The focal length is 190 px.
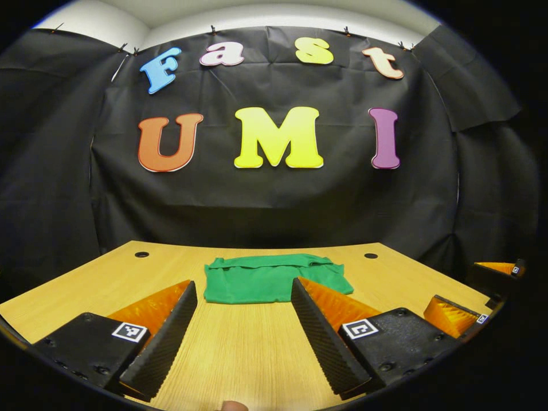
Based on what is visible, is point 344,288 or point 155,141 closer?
point 344,288

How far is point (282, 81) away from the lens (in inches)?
24.65

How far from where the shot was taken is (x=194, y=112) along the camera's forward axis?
64.0cm

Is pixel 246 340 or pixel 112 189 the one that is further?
pixel 112 189

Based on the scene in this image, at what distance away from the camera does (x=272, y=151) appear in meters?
0.67

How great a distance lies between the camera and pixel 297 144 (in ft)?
2.16

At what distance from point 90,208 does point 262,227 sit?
0.81m

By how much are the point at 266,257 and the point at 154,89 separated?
1019mm

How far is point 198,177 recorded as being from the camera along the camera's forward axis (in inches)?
25.82

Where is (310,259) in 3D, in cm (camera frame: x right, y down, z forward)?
(12.6, 19.9, 57.0)

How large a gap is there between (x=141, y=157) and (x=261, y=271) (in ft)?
2.33

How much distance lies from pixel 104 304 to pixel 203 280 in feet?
0.91

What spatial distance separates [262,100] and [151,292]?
0.85m

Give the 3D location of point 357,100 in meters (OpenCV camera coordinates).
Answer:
(0.368, -0.485, 0.585)

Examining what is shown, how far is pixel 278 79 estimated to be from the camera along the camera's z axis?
2.051 feet

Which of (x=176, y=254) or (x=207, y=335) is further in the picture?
(x=176, y=254)

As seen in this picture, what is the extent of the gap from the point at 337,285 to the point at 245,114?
740 mm

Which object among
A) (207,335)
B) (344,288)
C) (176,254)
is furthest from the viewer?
(176,254)

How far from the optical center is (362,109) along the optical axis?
58.4 cm

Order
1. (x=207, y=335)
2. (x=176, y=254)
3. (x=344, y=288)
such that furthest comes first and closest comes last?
(x=176, y=254) > (x=344, y=288) > (x=207, y=335)

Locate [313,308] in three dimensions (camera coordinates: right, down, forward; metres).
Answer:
(0.029, 0.074, 0.100)

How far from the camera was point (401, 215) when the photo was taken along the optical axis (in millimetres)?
644

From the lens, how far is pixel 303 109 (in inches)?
25.12
